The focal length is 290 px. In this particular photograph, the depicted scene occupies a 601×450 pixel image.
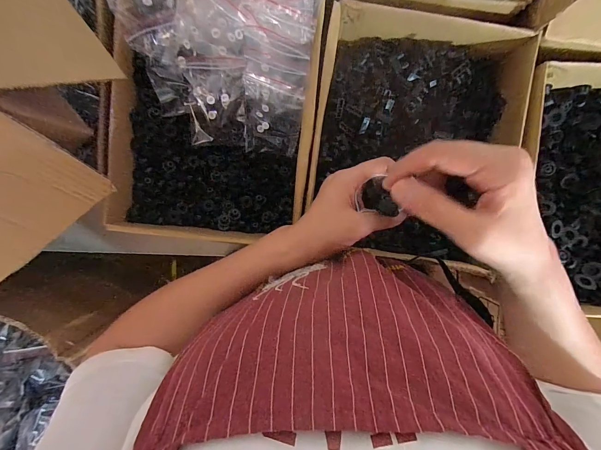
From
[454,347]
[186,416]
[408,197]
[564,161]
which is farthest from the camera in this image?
[564,161]

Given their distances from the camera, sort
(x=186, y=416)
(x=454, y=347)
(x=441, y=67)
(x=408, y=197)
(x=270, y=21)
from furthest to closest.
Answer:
(x=441, y=67), (x=270, y=21), (x=408, y=197), (x=454, y=347), (x=186, y=416)

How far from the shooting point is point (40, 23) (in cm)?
42.0

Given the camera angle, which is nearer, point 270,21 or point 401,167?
point 401,167

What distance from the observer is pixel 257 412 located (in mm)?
153

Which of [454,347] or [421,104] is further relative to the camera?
[421,104]

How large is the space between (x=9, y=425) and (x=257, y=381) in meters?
0.467

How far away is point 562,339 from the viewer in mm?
242

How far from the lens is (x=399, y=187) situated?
0.715 feet

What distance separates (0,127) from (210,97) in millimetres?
206

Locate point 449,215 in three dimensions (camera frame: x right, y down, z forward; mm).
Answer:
(105, -7, 201)

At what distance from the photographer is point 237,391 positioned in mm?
163

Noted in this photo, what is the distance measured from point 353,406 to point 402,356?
44mm

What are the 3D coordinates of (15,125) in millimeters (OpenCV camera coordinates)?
(-246, -86, 246)

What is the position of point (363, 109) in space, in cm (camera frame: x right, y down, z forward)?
(9.2, -16.8, 41.5)

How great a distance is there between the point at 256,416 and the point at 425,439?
0.289 ft

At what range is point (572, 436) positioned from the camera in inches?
5.84

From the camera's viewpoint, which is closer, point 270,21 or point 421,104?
point 270,21

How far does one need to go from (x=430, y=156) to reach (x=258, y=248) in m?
0.182

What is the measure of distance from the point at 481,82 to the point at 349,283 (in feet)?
1.138

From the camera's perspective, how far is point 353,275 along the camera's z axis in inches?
9.01

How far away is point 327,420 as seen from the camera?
0.150 m

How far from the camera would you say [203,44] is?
1.184ft
